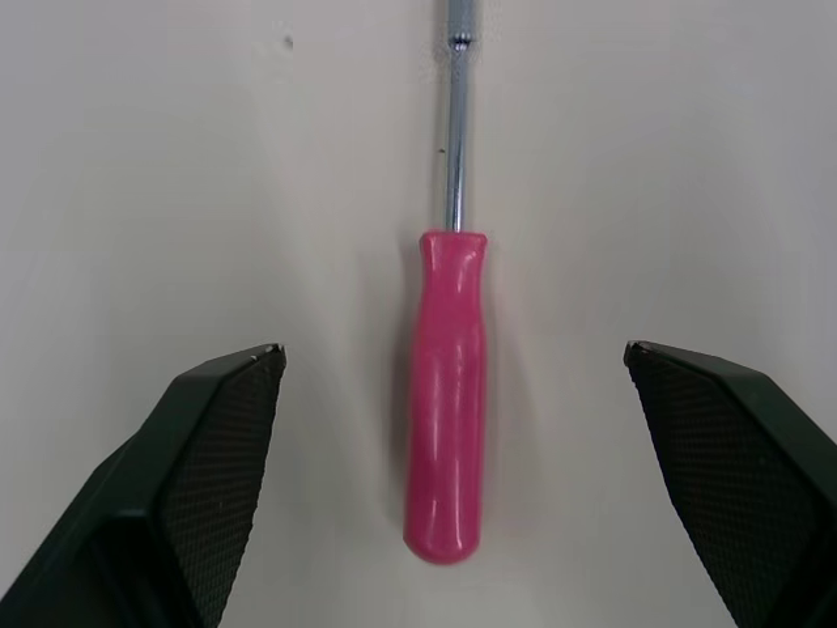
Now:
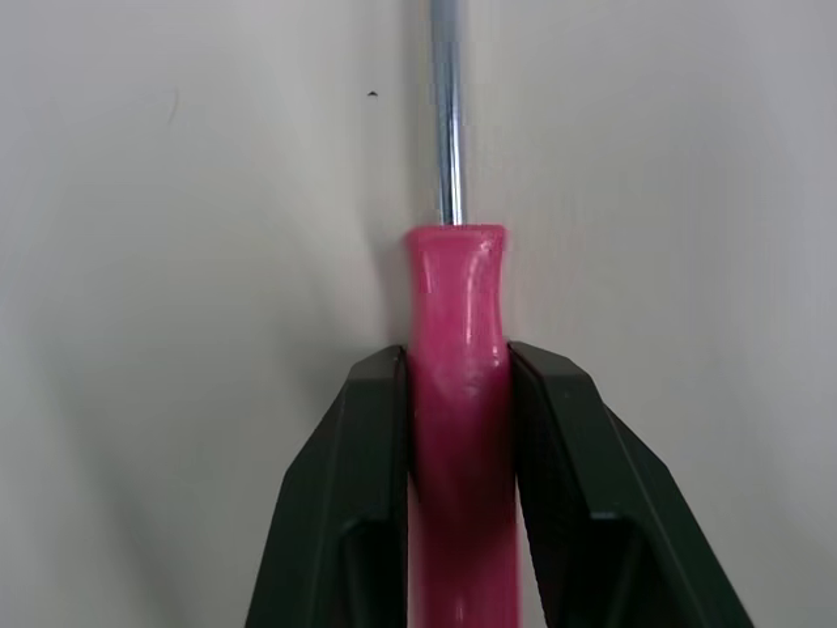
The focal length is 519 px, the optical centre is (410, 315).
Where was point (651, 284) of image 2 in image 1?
[645, 313]
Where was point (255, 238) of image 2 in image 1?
[365, 261]
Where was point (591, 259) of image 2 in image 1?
[601, 292]
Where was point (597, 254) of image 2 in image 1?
[605, 289]
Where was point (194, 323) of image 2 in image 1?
[317, 317]
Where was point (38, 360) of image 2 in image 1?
[205, 336]
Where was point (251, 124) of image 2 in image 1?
[370, 185]
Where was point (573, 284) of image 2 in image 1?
[587, 309]
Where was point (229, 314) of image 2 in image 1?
[342, 313]
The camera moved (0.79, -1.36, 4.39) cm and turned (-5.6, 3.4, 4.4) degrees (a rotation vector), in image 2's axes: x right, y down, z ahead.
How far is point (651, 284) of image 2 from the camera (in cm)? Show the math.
Same point in image 1: (645, 313)
Lens distortion: small
With the camera's turn undone = (645, 313) rotated by (5.6, -3.4, -4.4) degrees = (608, 246)
Disparity in x = 608 − 651 = -43 px
Pixels from centre = 608 − 410 = 198 px
Depth = (focal length × move right − pixels from centre × move ahead) / disparity = (519 × 0.79 − 198 × 4.39) / (-43) = (410.01 − 869.22) / (-43) = -459.21 / (-43) = 10.7 cm
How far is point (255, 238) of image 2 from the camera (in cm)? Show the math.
Same point in image 1: (365, 261)
Lens distortion: small
With the camera's turn undone = (365, 261) rotated by (5.6, -3.4, -4.4) degrees = (327, 213)
Disparity in x = 327 − 255 = 72 px
Pixels from centre = 327 − 410 = -83 px
Depth = (focal length × move right − pixels from centre × move ahead) / disparity = (519 × 0.79 − (-83) × 4.39) / 72 = (410.01 − (-364.37)) / 72 = 774.38 / 72 = 10.8 cm
